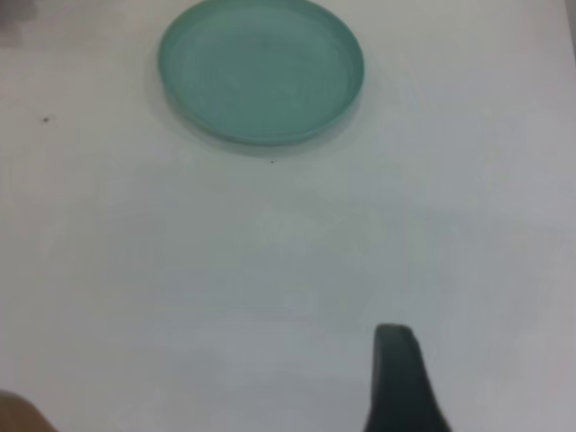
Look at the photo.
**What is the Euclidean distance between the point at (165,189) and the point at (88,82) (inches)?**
approx. 6.0 inches

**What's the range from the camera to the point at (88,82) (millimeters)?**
approx. 571 millimeters

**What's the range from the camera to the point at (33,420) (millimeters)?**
approx. 400 millimeters

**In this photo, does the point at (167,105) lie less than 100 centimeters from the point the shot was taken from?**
yes

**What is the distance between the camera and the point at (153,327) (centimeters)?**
approx. 44.2 centimeters

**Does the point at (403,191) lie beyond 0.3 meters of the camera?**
yes

